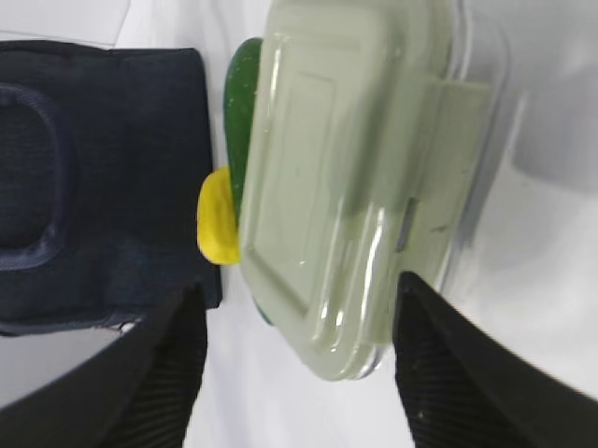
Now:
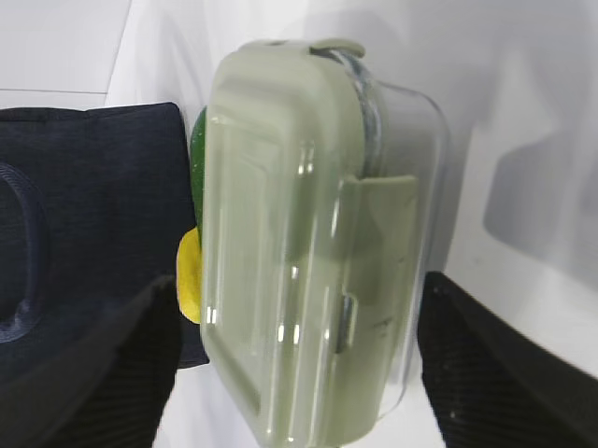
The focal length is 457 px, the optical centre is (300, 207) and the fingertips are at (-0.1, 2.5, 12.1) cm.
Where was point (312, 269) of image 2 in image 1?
[382, 171]
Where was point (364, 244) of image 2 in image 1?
[437, 147]
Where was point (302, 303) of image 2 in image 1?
[367, 203]
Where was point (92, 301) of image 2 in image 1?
[112, 237]
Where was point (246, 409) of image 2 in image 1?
[288, 318]
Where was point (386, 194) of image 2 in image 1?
[463, 98]
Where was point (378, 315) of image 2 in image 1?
[438, 220]
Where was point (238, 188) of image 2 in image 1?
[297, 104]
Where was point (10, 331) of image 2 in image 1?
[35, 256]
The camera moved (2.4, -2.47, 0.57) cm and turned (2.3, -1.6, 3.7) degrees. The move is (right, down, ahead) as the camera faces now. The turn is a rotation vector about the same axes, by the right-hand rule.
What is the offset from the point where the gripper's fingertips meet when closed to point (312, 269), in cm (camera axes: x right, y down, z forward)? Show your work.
Same point in image 1: (382, 171)
Lens distortion: small
Corrected for the turn = (382, 171) rotated by (-2.3, 1.6, -3.7) degrees = (393, 184)
Shift in y = 184 − 269 = -85 px
Pixels from centre = 184 − 207 = -23 px
Depth = (focal length × move down − pixels from centre × move ahead) / shift = (457 × (-2.47) − (-23) × 0.57) / (-85) = (-1128.79 − (-13.11)) / (-85) = -1115.68 / (-85) = 13.1 cm
Right of the camera = (x − centre x) × depth / focal length = (312 − 300) × 13.1 / 457 = 0.3 cm
Down from the camera = (y − centre y) × depth / focal length = (269 − 207) × 13.1 / 457 = 1.8 cm
Offset = (right, down, depth) − fingertips = (0.3, 1.8, 13.1) − (-0.1, 2.5, 12.1) = (0.4, -0.7, 1.0) cm
If I closed now, would that point be between the fingertips? maybe
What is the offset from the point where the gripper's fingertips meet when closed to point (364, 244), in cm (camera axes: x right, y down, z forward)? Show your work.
Same point in image 1: (437, 147)
Lens distortion: small
Corrected for the turn = (437, 147) rotated by (-2.3, 1.6, -3.7) degrees = (447, 156)
Shift in y = 156 − 244 = -88 px
Pixels from centre = 156 − 207 = -51 px
Depth = (focal length × move down − pixels from centre × move ahead) / shift = (457 × (-2.47) − (-51) × 0.57) / (-88) = (-1128.79 − (-29.07)) / (-88) = -1099.72 / (-88) = 12.5 cm
Right of the camera = (x − centre x) × depth / focal length = (364 − 300) × 12.5 / 457 = 1.8 cm
Down from the camera = (y − centre y) × depth / focal length = (244 − 207) × 12.5 / 457 = 1.0 cm
Offset = (right, down, depth) − fingertips = (1.8, 1.0, 12.5) − (-0.1, 2.5, 12.1) = (1.9, -1.5, 0.4) cm
If I closed now, would that point be between the fingertips? maybe
